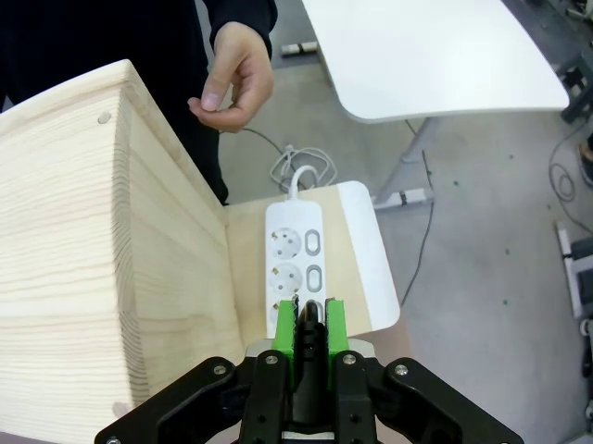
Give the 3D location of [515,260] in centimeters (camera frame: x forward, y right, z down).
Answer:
(137.2, 105.0, 14.9)

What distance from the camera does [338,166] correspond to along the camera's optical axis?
5.051 ft

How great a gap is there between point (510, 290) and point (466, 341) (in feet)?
1.102

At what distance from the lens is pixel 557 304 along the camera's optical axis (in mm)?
1307

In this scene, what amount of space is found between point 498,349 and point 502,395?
23.4 cm

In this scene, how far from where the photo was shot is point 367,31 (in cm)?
61.2

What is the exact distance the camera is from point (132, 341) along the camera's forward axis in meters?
0.128

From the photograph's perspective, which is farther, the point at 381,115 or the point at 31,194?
the point at 381,115

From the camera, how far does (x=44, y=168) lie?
0.138m

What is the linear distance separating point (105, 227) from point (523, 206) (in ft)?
5.963

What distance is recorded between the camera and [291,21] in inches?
72.85

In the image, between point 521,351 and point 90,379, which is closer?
point 90,379

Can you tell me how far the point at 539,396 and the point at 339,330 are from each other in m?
1.783

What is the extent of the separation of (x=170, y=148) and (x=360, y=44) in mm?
535

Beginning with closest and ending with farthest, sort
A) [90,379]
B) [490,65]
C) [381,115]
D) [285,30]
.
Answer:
[90,379] → [381,115] → [490,65] → [285,30]

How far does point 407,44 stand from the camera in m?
0.605

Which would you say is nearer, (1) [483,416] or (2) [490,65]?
(1) [483,416]

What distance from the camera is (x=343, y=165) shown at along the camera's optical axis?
5.055 feet

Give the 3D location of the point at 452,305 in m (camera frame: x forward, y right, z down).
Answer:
(1.328, 0.676, 0.332)

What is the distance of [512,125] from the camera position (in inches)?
62.53

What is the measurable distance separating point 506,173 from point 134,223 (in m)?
1.805

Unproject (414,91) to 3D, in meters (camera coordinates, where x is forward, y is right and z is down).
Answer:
(0.569, 0.221, -0.261)

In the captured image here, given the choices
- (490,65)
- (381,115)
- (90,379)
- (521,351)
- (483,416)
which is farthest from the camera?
(521,351)
